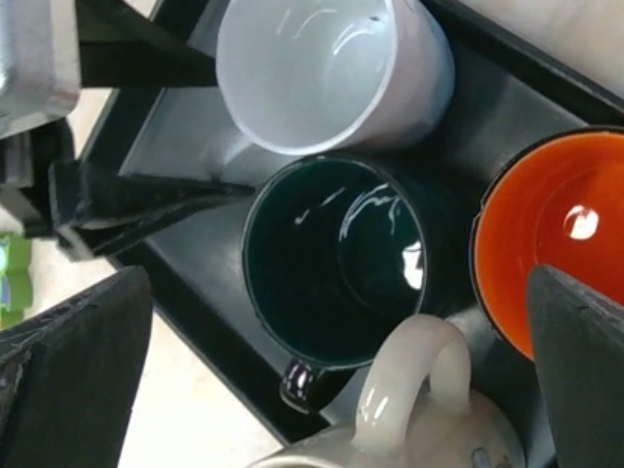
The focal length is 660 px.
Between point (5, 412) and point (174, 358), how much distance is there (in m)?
0.349

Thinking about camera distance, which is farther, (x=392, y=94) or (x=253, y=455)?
(x=253, y=455)

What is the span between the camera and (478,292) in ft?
0.771

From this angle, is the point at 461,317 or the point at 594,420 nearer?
the point at 594,420

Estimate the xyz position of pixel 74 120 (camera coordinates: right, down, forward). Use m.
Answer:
(-0.166, -0.081, 0.467)

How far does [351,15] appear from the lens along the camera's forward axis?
0.321 meters

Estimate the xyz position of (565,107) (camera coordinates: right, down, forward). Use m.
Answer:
(0.120, -0.059, 0.297)

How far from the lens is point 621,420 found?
0.316 ft

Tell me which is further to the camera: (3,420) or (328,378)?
(328,378)

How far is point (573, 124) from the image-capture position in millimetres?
296

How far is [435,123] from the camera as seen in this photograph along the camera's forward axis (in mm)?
314

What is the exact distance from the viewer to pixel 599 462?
10.6 cm

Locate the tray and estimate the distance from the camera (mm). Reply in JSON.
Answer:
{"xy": [561, 74], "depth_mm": 275}

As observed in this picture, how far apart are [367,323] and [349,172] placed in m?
0.076

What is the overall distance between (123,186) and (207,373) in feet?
0.650

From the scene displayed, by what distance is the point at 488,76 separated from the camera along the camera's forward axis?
1.033 ft

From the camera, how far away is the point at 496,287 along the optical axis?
9.63 inches

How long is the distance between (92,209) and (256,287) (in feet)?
0.284
